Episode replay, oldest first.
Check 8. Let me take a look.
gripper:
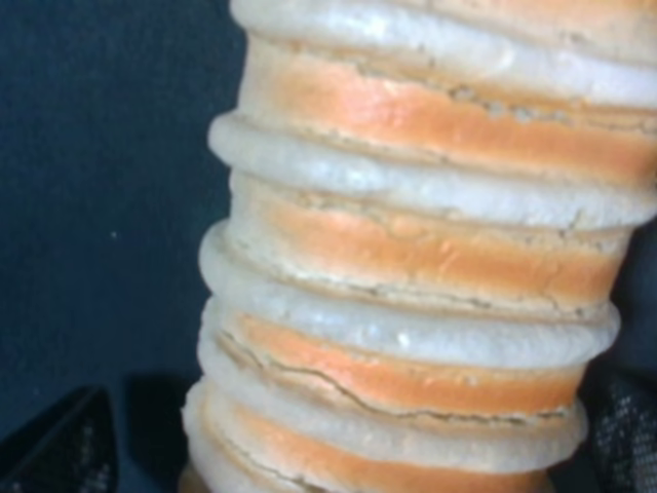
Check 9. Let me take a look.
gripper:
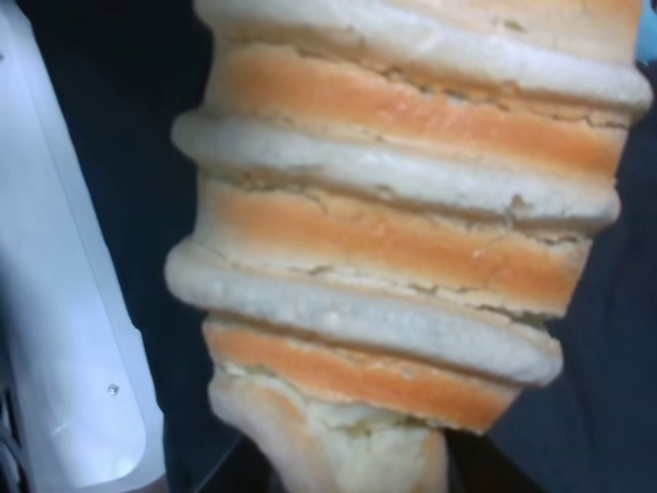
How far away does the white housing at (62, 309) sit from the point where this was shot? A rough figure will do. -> Roughly 0.50 m.
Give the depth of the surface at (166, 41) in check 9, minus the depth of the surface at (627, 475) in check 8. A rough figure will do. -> 0.20 m.
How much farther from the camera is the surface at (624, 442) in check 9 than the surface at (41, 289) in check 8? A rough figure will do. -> 0.21 m.
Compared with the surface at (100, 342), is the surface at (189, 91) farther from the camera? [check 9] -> Nope.
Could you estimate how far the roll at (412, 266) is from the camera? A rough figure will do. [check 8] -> Roughly 0.08 m.
